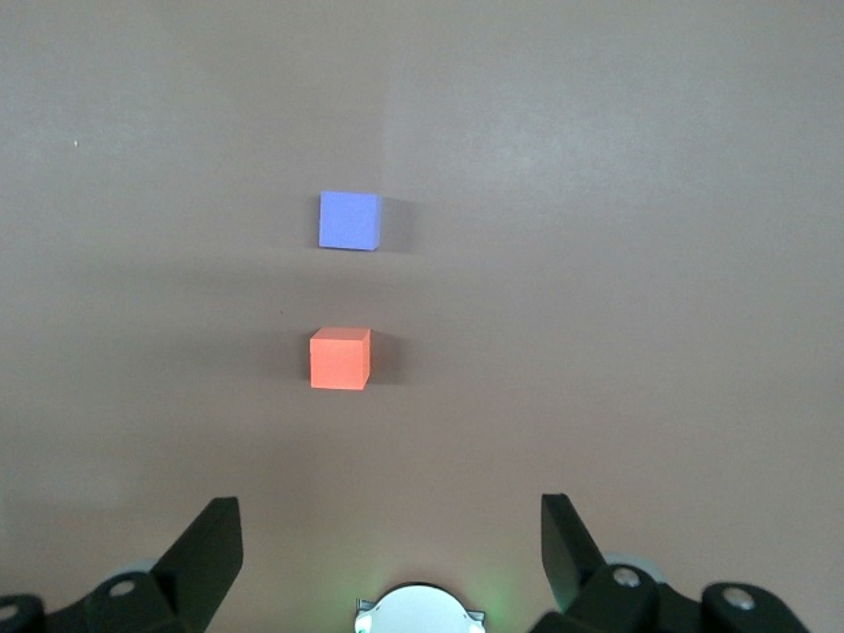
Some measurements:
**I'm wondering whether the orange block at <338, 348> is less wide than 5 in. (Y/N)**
Y

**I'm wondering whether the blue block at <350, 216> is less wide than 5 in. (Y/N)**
Y

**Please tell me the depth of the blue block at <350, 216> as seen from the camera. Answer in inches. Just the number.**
22.0

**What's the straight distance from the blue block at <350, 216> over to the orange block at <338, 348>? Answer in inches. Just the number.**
5.9

